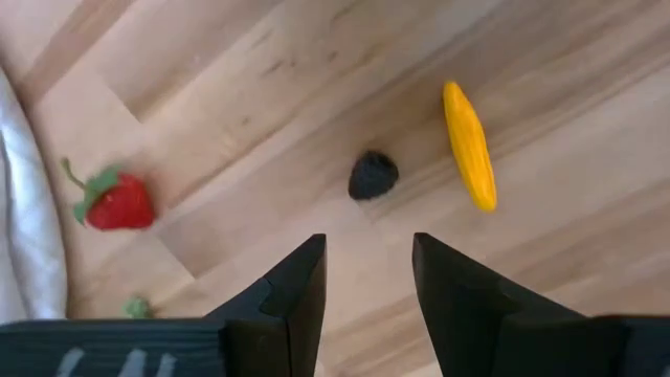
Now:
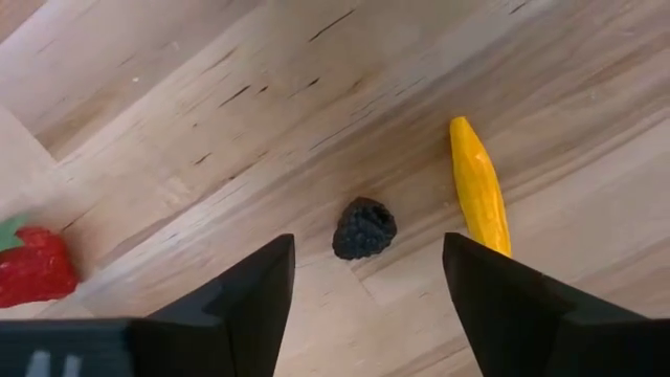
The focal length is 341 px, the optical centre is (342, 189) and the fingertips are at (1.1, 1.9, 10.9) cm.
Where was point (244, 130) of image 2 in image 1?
[278, 96]
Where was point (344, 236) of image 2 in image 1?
[357, 180]
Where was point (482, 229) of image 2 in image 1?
[471, 179]
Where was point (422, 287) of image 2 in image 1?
[423, 230]
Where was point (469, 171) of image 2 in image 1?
[459, 128]
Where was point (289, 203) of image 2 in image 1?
[315, 155]
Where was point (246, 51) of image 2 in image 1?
[279, 35]
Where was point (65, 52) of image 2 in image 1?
[146, 40]
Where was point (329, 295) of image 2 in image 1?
[348, 236]
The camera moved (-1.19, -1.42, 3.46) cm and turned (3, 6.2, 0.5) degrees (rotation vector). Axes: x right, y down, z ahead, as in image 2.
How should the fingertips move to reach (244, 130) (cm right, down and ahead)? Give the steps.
Match in image 1: (278, 96)
Lens distortion: small
With the camera's turn undone = (278, 96) rotated by (-3, -6.2, -0.5) degrees = (239, 113)
Shift in y = 113 - 130 = -17 px
Pixels from centre = 113 - 189 = -76 px
Depth = (focal length * move down - pixels from centre * move ahead) / shift = (341 * (-1.42) - (-76) * 3.46) / (-17) = (-484.22 - (-262.96)) / (-17) = -221.26 / (-17) = 13.0 cm
Right of the camera = (x - centre x) * depth / focal length = (244 - 342) * 13.0 / 341 = -3.7 cm
Down from the camera = (y - centre y) * depth / focal length = (130 - 189) * 13.0 / 341 = -2.2 cm
From the fingertips = (right, down, depth) - fingertips = (-3.7, -2.2, 13.0) - (1.1, 1.9, 10.9) = (-4.8, -4.1, 2.1) cm
Between the fingers? no
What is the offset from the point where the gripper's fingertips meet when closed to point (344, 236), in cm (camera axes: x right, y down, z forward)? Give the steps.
Match in image 1: (357, 180)
Lens distortion: small
With the camera's turn undone = (357, 180) rotated by (-3, -6.2, -0.5) degrees = (320, 198)
Shift in y = 198 - 236 = -38 px
Pixels from centre = 198 - 189 = 9 px
Depth = (focal length * move down - pixels from centre * move ahead) / shift = (341 * (-1.42) - 9 * 3.46) / (-38) = (-484.22 - 31.14) / (-38) = -515.36 / (-38) = 13.6 cm
Right of the camera = (x - centre x) * depth / focal length = (344 - 342) * 13.6 / 341 = 0.1 cm
Down from the camera = (y - centre y) * depth / focal length = (236 - 189) * 13.6 / 341 = 1.9 cm
From the fingertips = (right, down, depth) - fingertips = (0.1, 1.9, 13.6) - (1.1, 1.9, 10.9) = (-1.0, 0.0, 2.7) cm
Between the fingers? no
